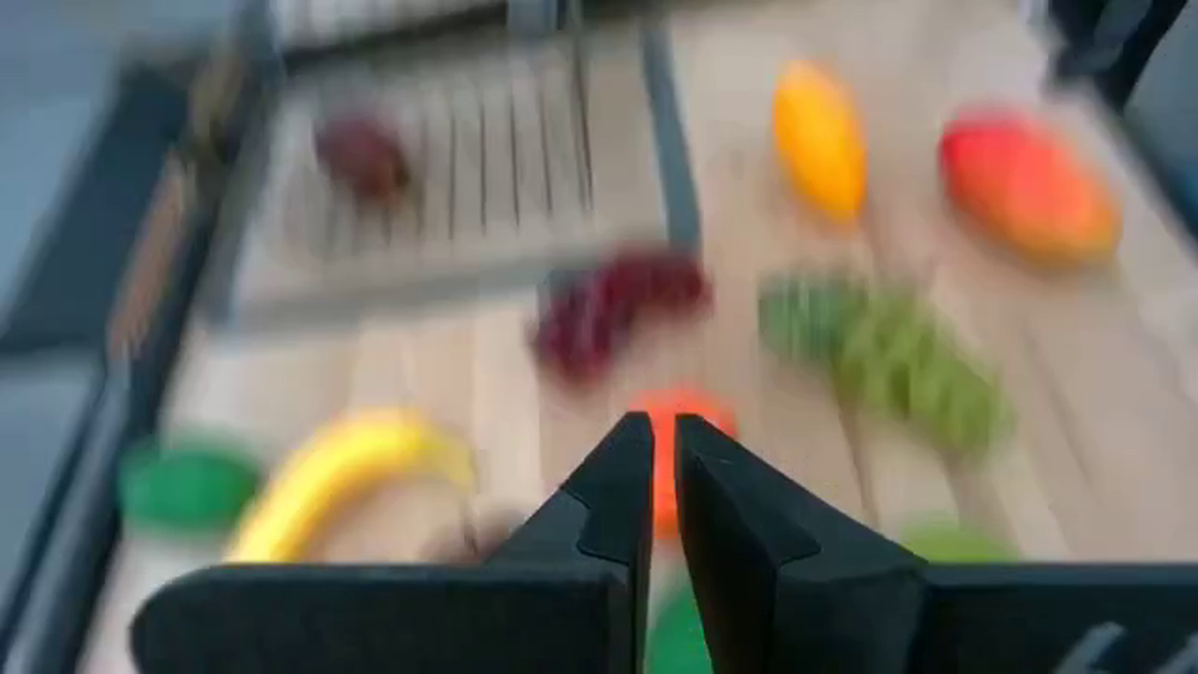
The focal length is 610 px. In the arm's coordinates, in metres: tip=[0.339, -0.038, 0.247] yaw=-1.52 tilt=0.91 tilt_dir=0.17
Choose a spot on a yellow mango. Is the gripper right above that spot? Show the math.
Yellow mango: at (817, 130)
Where the gripper would land: (699, 622)
Offset right in the image ~ 0.106 m
Offset up in the image ~ 0.293 m
Image right, in the arm's axes = (cos(yaw), sin(yaw)) = (cos(-1.52), sin(-1.52)) = (0.051, -0.999)
Image up, in the arm's axes = (-sin(yaw), cos(yaw)) = (0.999, 0.051)
Move = offset right * image right + offset up * image up = 0.106 * (0.051, -0.999) + 0.293 * (0.999, 0.051) = (0.298, -0.091) m
New position = tip + move = (0.339, -0.038) + (0.298, -0.091) = (0.637, -0.129) m
Length of the move = sqrt(0.298**2 + (-0.091)**2) = 0.312 m
Lined up (within 0.02 m)? 0.312 >= 0.02, so no
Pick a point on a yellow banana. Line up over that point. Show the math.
Yellow banana: at (380, 446)
Where the gripper would land: (699, 622)
Offset right in the image ~ -0.189 m
Offset up in the image ~ 0.103 m
Image right, in the arm's axes = (cos(yaw), sin(yaw)) = (cos(-1.52), sin(-1.52)) = (0.051, -0.999)
Image up, in the arm's axes = (-sin(yaw), cos(yaw)) = (0.999, 0.051)
Move = offset right * image right + offset up * image up = -0.189 * (0.051, -0.999) + 0.103 * (0.999, 0.051) = (0.093, 0.194) m
New position = tip + move = (0.339, -0.038) + (0.093, 0.194) = (0.432, 0.156) m
Length of the move = sqrt(0.093**2 + 0.194**2) = 0.215 m
Lined up before the move (within 0.02 m)? 0.215 >= 0.02, so no
